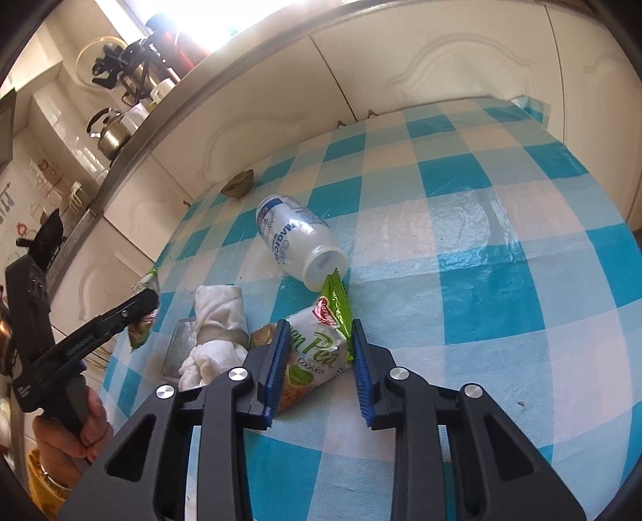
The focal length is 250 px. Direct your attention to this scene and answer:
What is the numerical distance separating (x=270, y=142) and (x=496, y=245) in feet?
1.265

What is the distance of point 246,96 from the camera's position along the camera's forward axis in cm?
31.4

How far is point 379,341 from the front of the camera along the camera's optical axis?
0.402ft

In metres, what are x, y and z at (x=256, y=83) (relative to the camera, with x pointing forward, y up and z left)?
(0.297, 0.281, 0.103)

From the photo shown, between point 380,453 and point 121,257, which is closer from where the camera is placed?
point 380,453

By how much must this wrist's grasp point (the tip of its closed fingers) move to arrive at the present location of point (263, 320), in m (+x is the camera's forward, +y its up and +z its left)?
(0.040, -0.002, 0.044)

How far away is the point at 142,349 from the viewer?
22.6 centimetres

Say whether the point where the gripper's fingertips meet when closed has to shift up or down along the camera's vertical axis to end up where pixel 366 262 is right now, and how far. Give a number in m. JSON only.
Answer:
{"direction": "up", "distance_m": 0.039}

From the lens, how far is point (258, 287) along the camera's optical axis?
0.194 metres

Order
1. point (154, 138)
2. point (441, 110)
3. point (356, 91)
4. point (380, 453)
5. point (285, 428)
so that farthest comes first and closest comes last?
point (154, 138) → point (356, 91) → point (441, 110) → point (285, 428) → point (380, 453)

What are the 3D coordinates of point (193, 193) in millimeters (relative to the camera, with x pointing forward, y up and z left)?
(491, 164, 294)

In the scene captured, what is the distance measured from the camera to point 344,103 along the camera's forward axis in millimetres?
317

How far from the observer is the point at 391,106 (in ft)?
1.013

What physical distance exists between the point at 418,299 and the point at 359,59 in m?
0.334

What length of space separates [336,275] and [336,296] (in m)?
0.015

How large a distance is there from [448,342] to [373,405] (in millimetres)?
60

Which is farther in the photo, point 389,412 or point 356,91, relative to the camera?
point 356,91

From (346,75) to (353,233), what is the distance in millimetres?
269

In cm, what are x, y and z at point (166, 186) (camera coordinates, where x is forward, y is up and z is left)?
(47.5, 18.7, 36.8)

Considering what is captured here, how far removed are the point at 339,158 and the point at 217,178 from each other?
0.985 feet

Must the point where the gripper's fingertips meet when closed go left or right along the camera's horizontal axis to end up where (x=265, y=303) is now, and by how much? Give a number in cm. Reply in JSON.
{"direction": "left", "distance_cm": 4.4}

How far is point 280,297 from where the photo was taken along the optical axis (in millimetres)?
175

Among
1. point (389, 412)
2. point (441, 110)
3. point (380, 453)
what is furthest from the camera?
point (441, 110)

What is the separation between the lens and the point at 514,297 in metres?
0.099

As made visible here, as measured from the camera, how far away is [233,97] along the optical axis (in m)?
0.315

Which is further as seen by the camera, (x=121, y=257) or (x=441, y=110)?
(x=121, y=257)

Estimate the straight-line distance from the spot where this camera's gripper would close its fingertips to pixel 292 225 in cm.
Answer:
6.7
